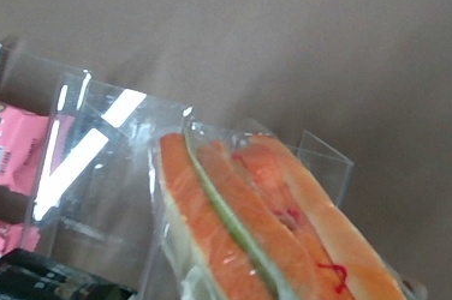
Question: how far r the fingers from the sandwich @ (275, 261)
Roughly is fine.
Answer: 4 centimetres

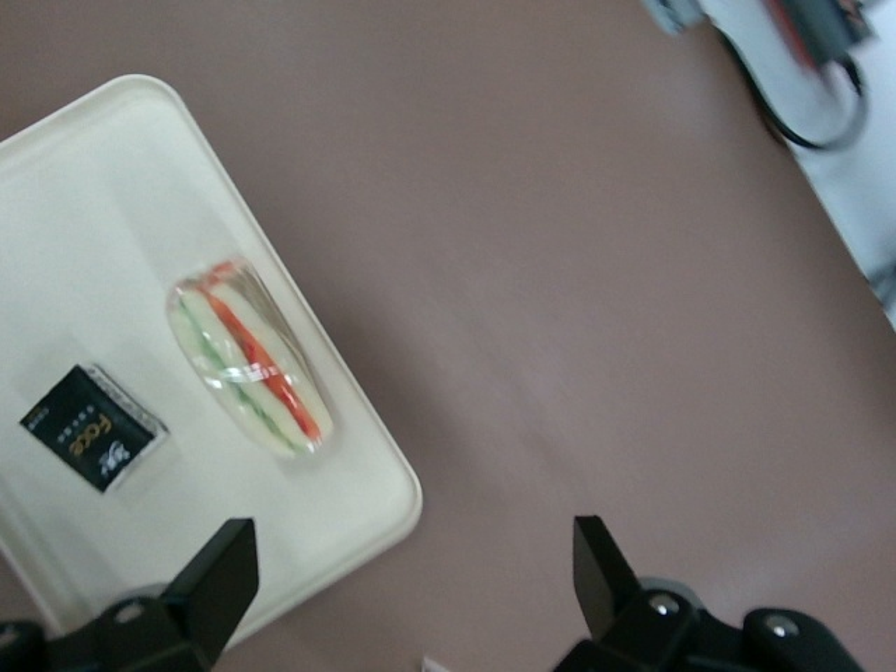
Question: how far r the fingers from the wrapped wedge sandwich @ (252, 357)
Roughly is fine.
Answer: 23 centimetres

